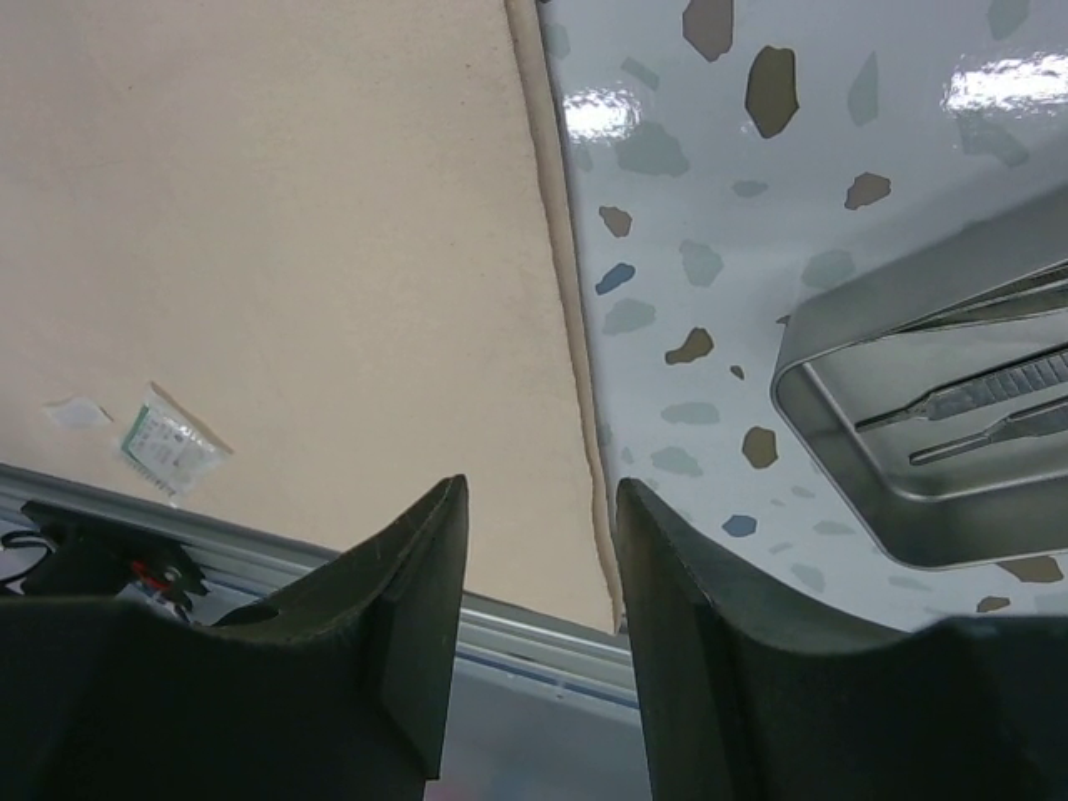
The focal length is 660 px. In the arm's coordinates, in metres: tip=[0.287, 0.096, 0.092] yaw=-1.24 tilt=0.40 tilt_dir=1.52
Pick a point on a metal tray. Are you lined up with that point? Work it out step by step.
Metal tray: at (851, 366)
Spot straight below the gripper: (641, 300)
Gap right in the picture: about 0.066 m
Gap up in the picture: about -0.008 m
Picture right, in the arm's axes = (cos(yaw), sin(yaw)) = (cos(-1.24), sin(-1.24)) = (0.325, -0.946)
Picture up, in the arm's axes = (-sin(yaw), cos(yaw)) = (0.946, 0.325)
Move = gap right * picture right + gap up * picture up = 0.066 * (0.325, -0.946) + (-0.008) * (0.946, 0.325) = (0.014, -0.065) m
New position = tip + move = (0.287, 0.096) + (0.014, -0.065) = (0.301, 0.031) m
Length of the move = sqrt(0.014^2 + (-0.065)^2) = 0.066 m
Lined up (within 0.02 m)? 0.066 >= 0.02, so no
